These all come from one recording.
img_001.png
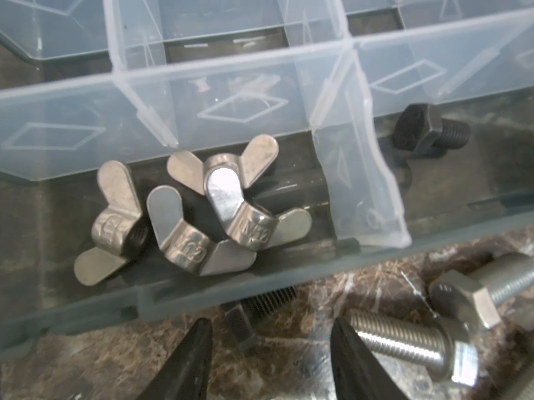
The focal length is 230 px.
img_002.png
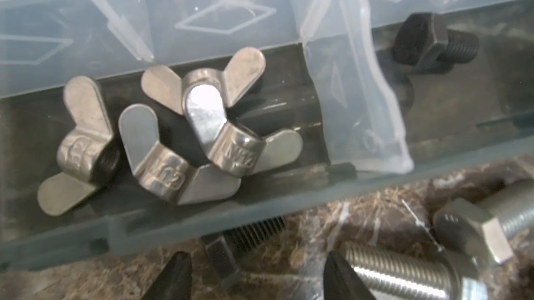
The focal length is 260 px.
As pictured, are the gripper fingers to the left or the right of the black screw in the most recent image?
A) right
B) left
B

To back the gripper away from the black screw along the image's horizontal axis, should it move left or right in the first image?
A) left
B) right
A

